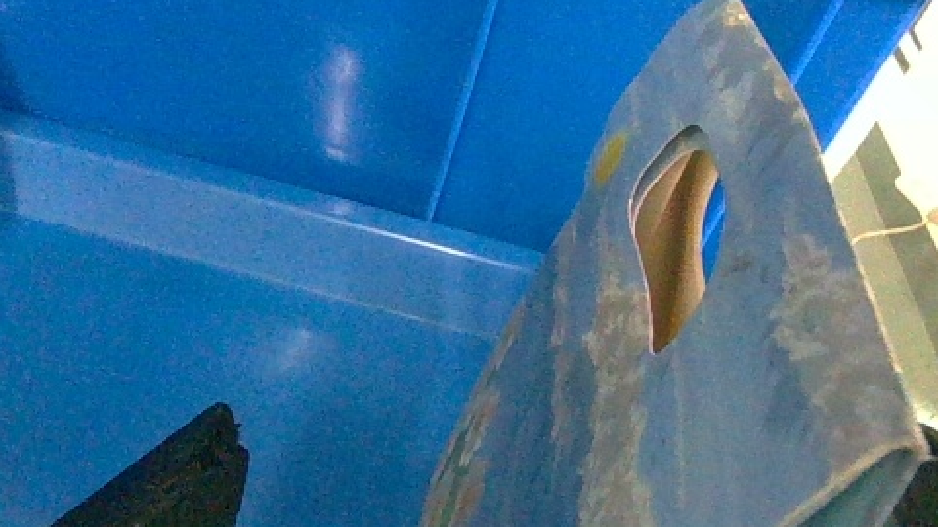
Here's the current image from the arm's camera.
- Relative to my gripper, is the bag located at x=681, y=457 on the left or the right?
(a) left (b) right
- b
